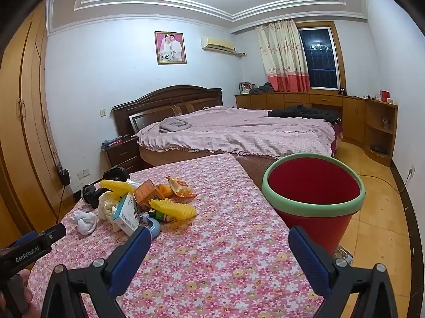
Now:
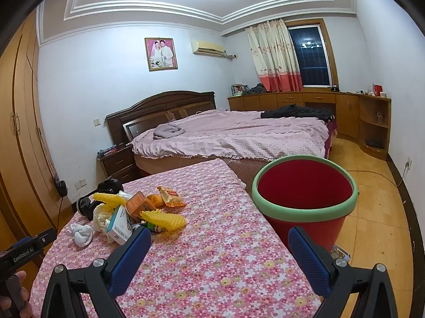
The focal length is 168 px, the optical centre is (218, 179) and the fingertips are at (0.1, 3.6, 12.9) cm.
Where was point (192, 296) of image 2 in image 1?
[203, 287]
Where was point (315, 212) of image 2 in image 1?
[325, 208]
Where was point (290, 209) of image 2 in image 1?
[300, 203]
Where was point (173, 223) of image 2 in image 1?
[183, 213]
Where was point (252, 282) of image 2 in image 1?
[265, 274]
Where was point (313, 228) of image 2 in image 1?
[321, 224]
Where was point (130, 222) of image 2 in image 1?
[137, 210]
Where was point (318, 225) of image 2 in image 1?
[327, 221]
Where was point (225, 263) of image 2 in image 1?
[237, 254]
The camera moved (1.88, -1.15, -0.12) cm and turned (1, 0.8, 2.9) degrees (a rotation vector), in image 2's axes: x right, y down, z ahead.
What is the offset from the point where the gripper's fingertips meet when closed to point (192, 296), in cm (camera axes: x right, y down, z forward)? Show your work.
In image 1: (203, 287)
Lens distortion: too large to triangulate
Estimated depth ≈ 17.1 cm
Right of the camera ≈ -3.3 cm
Down from the camera ≈ 14.7 cm
From the fingertips = (right, down, depth) − fingertips = (-3.3, 14.7, 17.1) − (0.1, 3.6, 12.9) = (-3.4, 11.1, 4.2) cm
Between the fingers? no
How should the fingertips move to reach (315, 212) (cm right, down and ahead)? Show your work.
In image 1: (325, 208)
Lens distortion: too large to triangulate
Estimated depth ≈ 22.9 cm
Right of the camera ≈ 15.3 cm
Down from the camera ≈ 5.2 cm
From the fingertips = (right, down, depth) − fingertips = (15.3, 5.2, 22.9) − (0.1, 3.6, 12.9) = (15.2, 1.6, 10.0) cm
Between the fingers? no
